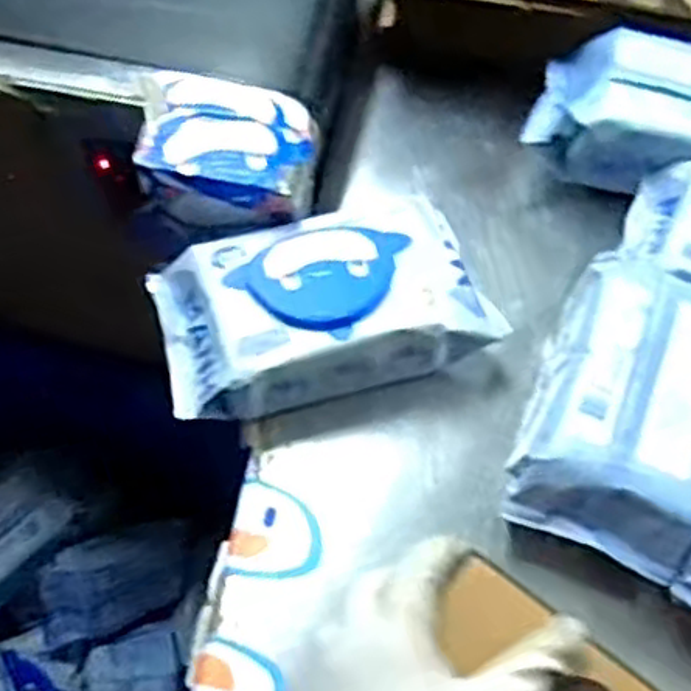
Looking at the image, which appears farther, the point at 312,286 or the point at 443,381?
the point at 443,381

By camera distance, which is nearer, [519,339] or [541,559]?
[541,559]

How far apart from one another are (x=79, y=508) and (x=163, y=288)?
53.3 centimetres

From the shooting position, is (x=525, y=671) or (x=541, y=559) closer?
(x=525, y=671)

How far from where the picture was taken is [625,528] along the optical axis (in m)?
0.586

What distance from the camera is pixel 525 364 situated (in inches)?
27.12

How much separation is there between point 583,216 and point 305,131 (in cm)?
22.5

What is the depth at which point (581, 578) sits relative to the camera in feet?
2.071

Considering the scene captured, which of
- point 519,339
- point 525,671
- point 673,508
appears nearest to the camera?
point 525,671

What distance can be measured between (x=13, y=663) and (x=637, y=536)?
2.653ft

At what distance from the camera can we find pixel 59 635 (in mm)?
1097

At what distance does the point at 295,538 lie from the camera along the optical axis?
625 millimetres

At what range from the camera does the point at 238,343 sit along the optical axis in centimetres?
61.1

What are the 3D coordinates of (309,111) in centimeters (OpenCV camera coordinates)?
(-2.5, -16.0, 66.7)

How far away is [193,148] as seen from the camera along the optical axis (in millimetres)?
645

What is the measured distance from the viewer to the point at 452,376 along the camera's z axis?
0.689m

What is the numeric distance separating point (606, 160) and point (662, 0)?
0.452ft

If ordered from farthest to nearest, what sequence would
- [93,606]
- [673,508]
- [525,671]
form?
[93,606] → [673,508] → [525,671]

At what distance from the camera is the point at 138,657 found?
3.659ft

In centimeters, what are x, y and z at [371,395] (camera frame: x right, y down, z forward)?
(1.8, 3.5, 68.2)

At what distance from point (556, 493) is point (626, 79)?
1.063ft

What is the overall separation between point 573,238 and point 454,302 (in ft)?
0.485

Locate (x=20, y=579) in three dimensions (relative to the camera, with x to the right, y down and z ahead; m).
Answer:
(-0.365, 0.264, 1.087)
